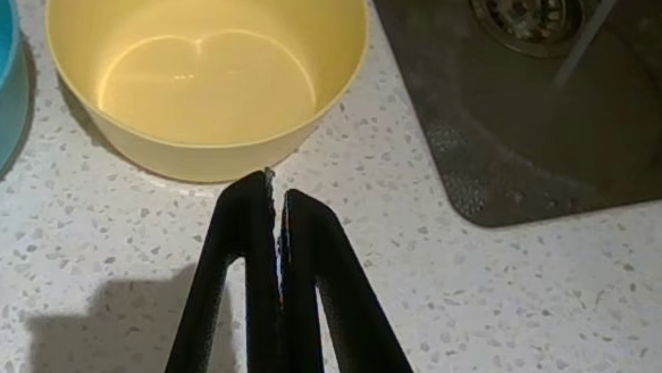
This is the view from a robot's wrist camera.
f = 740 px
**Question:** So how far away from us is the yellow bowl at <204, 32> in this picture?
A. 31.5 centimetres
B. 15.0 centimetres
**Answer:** A

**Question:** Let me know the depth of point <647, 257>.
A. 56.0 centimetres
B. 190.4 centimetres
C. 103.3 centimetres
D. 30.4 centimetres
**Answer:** D

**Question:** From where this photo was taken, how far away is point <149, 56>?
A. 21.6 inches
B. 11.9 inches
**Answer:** B

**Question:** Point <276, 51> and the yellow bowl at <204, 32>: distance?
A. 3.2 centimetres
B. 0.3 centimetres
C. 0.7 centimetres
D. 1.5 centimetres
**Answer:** A

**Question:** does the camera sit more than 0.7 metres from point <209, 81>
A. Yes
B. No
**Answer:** B

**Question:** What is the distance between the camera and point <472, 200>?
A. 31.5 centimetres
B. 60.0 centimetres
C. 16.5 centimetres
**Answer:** A

